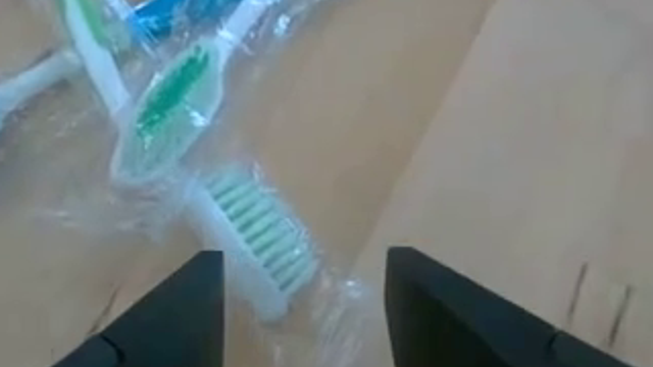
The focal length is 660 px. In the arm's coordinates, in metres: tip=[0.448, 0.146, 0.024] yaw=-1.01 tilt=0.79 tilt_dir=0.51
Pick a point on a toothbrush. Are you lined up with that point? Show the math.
Toothbrush: at (180, 100)
Spot straight below the gripper: (297, 296)
Gap right in the picture ≈ -0.024 m
Gap up in the picture ≈ 0.034 m
Picture right, in the arm's axes = (cos(yaw), sin(yaw)) = (cos(-1.01), sin(-1.01)) = (0.532, -0.847)
Picture up, in the arm's axes = (-sin(yaw), cos(yaw)) = (0.847, 0.532)
Move = gap right × picture right + gap up × picture up = -0.024 × (0.532, -0.847) + 0.034 × (0.847, 0.532) = (0.016, 0.038) m
Goal = tip + move = (0.448, 0.146) + (0.016, 0.038) = (0.464, 0.184) m
Distance to move = √(0.016² + 0.038²) = 0.041 m
Lined up (within 0.02 m)? 0.041 ≥ 0.02, so no
